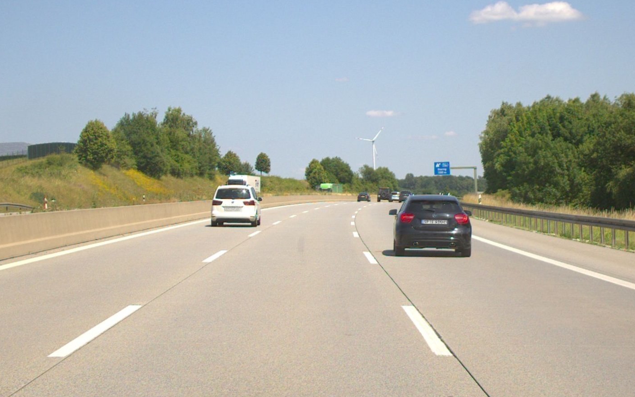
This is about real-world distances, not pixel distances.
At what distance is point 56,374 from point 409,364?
300 cm

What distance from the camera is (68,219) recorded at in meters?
38.8

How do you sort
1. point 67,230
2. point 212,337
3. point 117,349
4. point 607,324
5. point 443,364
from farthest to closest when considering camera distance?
1. point 67,230
2. point 607,324
3. point 212,337
4. point 117,349
5. point 443,364

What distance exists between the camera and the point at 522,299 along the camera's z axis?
68.3 ft

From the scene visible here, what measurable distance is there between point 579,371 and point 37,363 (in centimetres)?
459

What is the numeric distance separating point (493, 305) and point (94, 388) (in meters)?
9.14

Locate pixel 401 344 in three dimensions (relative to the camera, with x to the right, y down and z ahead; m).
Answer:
(0.82, 1.41, 15.02)

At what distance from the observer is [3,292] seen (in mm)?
21742

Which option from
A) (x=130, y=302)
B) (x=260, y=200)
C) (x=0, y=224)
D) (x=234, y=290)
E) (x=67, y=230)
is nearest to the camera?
(x=130, y=302)

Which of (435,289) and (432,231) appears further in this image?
(432,231)

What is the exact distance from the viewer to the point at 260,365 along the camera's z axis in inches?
518

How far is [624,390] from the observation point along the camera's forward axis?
11615 millimetres

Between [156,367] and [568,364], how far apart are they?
355cm

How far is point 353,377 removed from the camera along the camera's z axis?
12354 mm

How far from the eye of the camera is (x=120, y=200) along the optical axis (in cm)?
5157

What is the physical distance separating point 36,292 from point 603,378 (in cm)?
1110

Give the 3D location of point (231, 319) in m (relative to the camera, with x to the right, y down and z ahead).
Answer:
(-0.99, 1.38, 17.58)

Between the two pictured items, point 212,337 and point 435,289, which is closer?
point 212,337

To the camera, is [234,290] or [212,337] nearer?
[212,337]

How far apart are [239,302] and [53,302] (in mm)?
2393

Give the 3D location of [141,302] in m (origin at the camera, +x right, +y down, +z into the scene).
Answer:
(-2.28, 1.34, 19.91)

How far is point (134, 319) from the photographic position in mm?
17525

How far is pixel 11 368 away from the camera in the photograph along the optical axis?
12.7 meters
